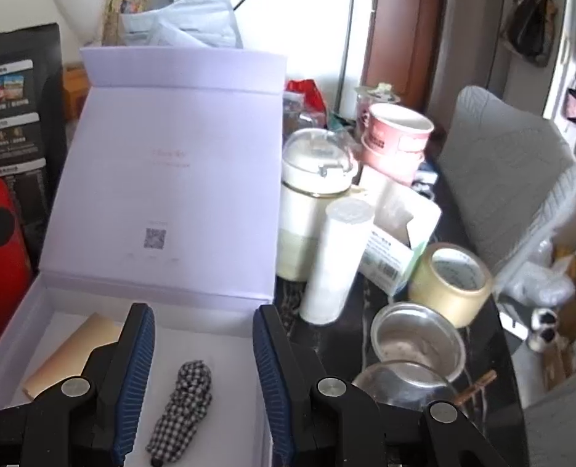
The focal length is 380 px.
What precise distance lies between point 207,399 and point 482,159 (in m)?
0.666

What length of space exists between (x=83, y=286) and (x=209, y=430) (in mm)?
175

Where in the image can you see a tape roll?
(452,281)

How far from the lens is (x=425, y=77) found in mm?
3480

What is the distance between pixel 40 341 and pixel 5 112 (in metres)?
0.232

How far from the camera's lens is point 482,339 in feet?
1.350

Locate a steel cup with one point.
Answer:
(418, 343)

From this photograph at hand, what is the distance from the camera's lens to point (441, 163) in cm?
83.0

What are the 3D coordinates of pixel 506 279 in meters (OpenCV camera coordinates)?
(0.341, 0.073, 0.515)

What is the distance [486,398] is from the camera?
34.2cm

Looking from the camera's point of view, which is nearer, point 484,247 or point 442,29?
point 484,247

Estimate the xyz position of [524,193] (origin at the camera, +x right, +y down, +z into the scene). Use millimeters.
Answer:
(382, -56, 517)

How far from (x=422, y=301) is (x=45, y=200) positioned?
17.23 inches

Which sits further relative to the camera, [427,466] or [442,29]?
[442,29]

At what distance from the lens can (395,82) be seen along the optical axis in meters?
3.570

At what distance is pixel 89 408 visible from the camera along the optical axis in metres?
0.072

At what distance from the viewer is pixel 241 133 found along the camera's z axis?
0.377m

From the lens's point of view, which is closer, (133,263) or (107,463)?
(107,463)

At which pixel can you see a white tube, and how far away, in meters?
(338,263), 0.351 meters

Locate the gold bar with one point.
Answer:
(79, 352)

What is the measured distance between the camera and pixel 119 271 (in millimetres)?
315
